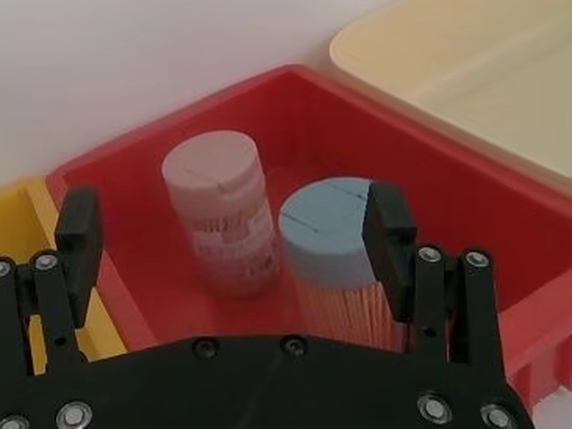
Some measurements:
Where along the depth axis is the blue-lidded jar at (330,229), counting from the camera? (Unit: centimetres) 25.2
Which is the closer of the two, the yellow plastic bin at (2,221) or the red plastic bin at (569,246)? red plastic bin
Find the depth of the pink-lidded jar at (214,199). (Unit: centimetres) 29.7
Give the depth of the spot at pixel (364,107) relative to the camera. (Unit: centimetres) 35.4
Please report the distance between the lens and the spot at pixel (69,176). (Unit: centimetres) 35.4
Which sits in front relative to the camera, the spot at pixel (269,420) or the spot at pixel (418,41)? spot at pixel (269,420)
